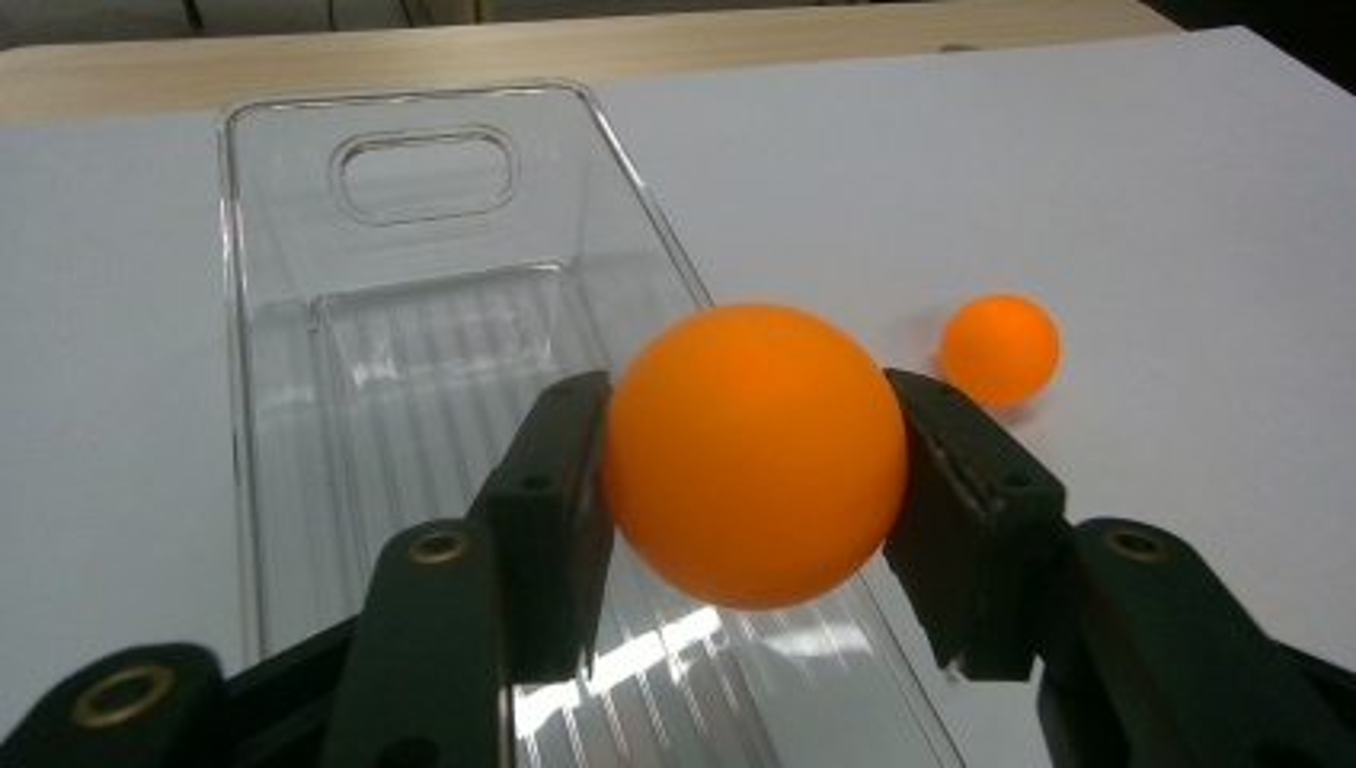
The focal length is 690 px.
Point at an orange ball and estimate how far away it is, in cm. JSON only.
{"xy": [756, 459], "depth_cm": 6.9}
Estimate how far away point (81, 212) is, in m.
0.239
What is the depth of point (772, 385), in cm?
7.0
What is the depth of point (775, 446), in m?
0.069
